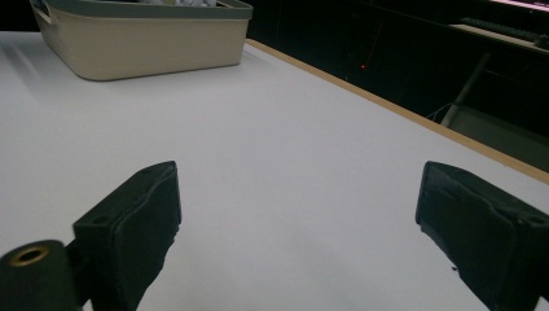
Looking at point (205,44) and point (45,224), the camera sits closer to point (45,224).
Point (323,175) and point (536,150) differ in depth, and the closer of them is point (323,175).
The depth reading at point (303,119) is 355 millimeters.
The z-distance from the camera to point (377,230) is 221 millimeters.
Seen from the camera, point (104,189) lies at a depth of 203 millimeters.
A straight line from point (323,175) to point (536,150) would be 1628 millimeters long.
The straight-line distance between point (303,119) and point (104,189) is 231 millimeters.
